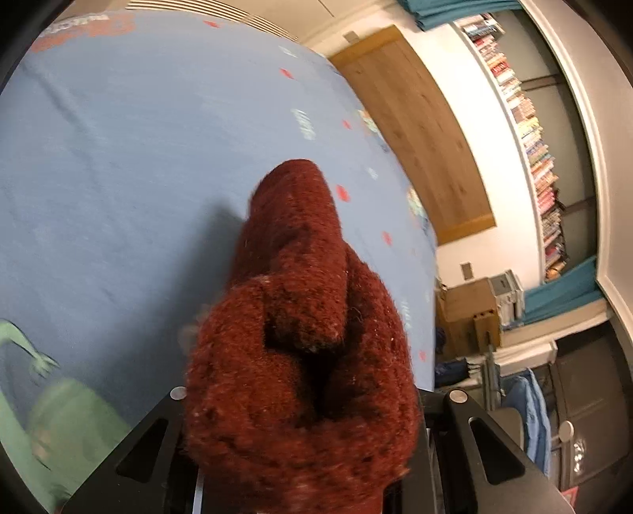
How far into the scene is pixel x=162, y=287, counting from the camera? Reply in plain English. In this image, the depth of pixel x=162, y=287 is roughly 18.1 cm.
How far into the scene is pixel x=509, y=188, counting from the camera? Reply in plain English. In this image, the depth of pixel x=509, y=188 is roughly 129.0 cm.
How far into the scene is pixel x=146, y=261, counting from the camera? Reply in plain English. In this image, the depth of pixel x=146, y=261 is roughly 17.4 cm.
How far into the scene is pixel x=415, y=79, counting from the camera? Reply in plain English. In this image, the depth of pixel x=415, y=79 is roughly 110.8 cm.
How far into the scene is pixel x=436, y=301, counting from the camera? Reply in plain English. In this image, the depth of pixel x=436, y=301 is roughly 161.9 cm.
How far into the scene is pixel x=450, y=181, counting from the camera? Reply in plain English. In this image, the depth of pixel x=450, y=181 is roughly 141.7 cm.
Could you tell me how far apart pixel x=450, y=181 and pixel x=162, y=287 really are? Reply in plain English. The segment joining pixel x=450, y=181 and pixel x=162, y=287 has a length of 172.5 cm.
